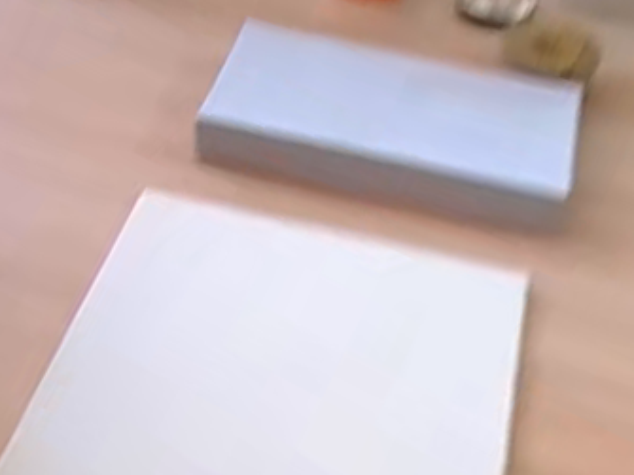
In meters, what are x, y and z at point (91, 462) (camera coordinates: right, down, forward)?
(-0.127, 0.127, 0.595)

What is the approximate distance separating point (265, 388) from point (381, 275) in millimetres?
103

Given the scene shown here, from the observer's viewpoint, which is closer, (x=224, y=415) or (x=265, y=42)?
(x=224, y=415)

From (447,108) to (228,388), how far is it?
10.45 inches

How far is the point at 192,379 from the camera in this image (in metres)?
0.63

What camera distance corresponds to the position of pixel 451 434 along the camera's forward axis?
25.51 inches

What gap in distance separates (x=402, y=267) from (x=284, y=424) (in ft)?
0.41

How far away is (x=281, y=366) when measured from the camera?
64.3 centimetres

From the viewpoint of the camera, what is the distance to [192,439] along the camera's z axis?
24.51 inches

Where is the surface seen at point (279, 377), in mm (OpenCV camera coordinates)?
(-24, 84, 642)

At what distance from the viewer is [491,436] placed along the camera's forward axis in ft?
2.12

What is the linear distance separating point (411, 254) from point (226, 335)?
0.14 m

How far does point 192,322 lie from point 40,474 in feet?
0.40

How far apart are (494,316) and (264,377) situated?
0.490 feet

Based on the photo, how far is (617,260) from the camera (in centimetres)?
70.0

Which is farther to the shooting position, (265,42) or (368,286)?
(265,42)

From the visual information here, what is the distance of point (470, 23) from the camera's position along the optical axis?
2.978 feet

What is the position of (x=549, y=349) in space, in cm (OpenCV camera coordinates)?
(13.7, 6.5, 64.3)

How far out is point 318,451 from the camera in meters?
0.64

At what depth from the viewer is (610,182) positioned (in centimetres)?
73.7
